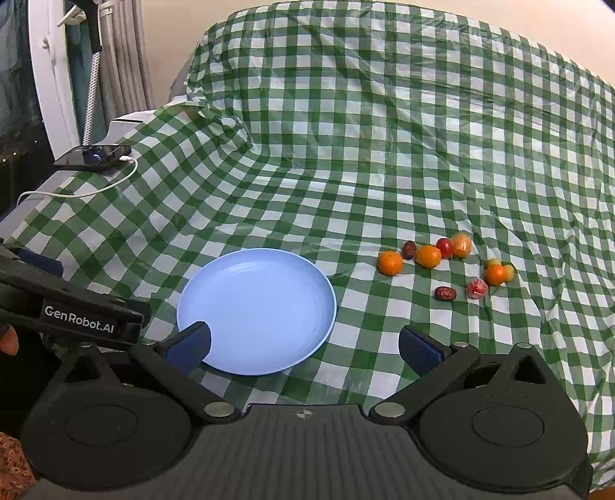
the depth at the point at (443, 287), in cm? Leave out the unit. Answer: 38.2
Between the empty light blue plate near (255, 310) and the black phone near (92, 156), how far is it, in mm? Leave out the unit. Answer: 386
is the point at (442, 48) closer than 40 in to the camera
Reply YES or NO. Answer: YES.
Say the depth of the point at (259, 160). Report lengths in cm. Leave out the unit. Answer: 67.9
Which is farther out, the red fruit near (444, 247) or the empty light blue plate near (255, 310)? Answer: red fruit
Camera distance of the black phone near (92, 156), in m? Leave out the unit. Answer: 0.374
